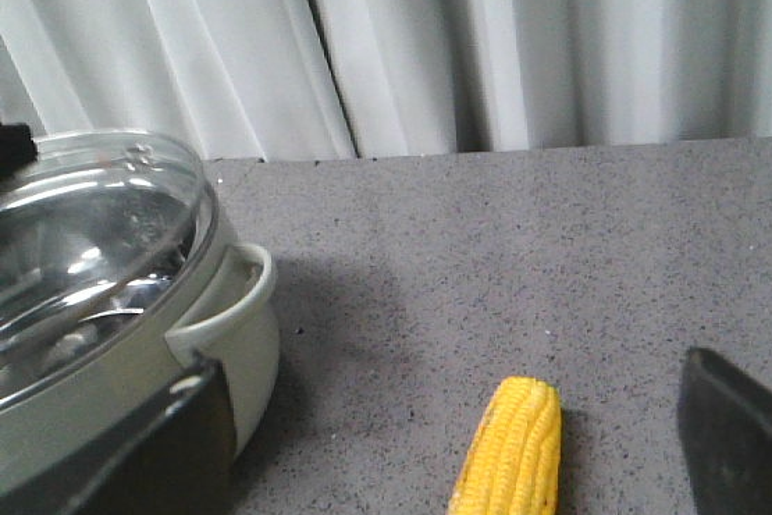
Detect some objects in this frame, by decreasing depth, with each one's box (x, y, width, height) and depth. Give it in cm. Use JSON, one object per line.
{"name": "glass pot lid", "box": [0, 131, 206, 274], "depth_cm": 46.7}
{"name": "gray pot", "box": [0, 131, 278, 360], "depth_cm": 30.0}

